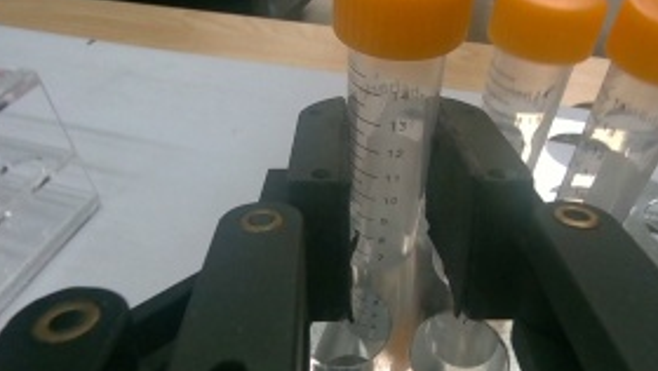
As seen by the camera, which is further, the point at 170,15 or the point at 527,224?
the point at 170,15

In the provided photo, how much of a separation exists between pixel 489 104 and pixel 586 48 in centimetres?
2.1

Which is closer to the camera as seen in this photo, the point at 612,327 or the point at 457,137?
the point at 612,327

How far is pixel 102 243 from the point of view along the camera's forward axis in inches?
8.94

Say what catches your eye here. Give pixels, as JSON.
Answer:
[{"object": "metal rack", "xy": [407, 343]}]

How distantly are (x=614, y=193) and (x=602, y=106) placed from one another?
0.021 m

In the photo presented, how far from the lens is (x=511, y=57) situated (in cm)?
9.8

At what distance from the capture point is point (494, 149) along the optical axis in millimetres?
82

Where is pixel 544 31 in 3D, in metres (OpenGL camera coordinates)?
(0.040, 0.028, -0.091)

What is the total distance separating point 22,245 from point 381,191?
0.191 meters

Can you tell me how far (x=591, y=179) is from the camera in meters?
0.107

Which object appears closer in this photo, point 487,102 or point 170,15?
point 487,102

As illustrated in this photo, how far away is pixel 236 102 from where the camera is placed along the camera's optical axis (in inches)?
11.84

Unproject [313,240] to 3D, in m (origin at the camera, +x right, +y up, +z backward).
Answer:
(-0.002, -0.008, -0.080)

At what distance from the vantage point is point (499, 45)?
3.87 inches

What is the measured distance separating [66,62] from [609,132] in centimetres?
35.0

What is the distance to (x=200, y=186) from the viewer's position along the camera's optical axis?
250 mm

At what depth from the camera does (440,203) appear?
90 millimetres
